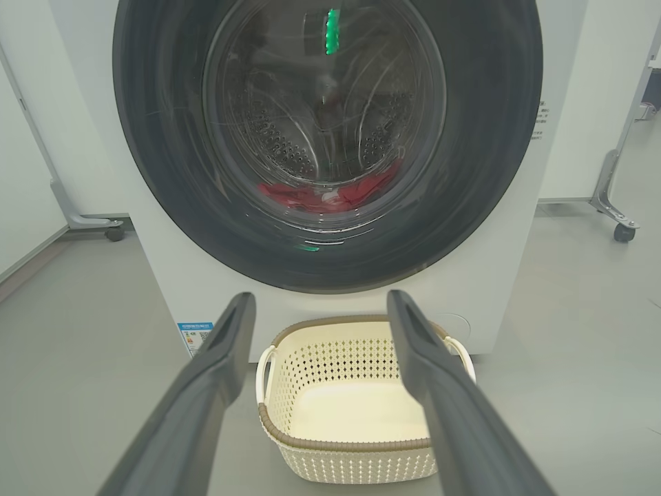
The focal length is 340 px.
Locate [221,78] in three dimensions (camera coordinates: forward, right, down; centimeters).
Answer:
(40.2, -12.9, -20.2)

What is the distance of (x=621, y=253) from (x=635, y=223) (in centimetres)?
12.4

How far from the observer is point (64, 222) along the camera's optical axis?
40.11 inches

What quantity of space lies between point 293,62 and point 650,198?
4.709ft

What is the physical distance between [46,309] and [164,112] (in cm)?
71.4

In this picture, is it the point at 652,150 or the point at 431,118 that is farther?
the point at 652,150

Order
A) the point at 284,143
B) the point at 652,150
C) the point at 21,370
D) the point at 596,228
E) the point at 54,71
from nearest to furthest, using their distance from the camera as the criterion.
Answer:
the point at 284,143, the point at 21,370, the point at 54,71, the point at 596,228, the point at 652,150

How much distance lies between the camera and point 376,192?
0.494 meters

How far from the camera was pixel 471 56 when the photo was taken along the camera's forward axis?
0.376 meters

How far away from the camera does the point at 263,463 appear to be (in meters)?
0.485

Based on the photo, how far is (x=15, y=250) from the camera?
2.833 feet

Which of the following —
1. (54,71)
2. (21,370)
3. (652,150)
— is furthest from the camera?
(652,150)

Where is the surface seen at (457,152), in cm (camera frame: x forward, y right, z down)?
(43.1, 15.9, -11.9)

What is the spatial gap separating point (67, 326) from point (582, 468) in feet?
3.336

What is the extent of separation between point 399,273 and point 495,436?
1.371 ft

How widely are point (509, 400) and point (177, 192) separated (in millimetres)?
617

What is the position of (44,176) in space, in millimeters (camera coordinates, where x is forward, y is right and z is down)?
(945, -842, -212)

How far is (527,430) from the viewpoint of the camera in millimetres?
521

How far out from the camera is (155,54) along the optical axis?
0.360 meters

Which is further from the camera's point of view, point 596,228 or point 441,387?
point 596,228

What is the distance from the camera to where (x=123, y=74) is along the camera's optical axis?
358mm

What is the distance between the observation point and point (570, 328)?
27.72 inches

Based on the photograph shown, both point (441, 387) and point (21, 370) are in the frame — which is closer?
point (441, 387)
